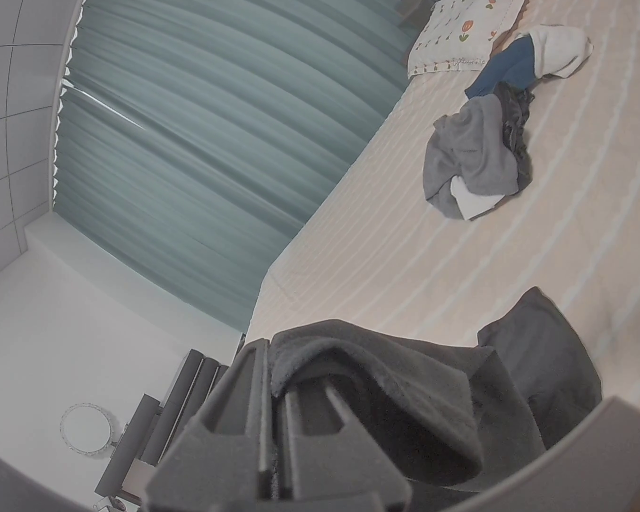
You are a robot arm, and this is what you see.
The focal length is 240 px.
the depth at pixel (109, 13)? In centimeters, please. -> 80.0 centimeters
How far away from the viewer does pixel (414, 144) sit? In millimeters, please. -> 795 millimeters
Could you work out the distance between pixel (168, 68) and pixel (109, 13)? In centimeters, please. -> 77.3 centimeters
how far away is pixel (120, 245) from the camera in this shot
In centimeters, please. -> 211.1 centimeters
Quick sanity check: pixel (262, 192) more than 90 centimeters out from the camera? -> Yes
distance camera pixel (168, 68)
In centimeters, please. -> 116.1 centimeters
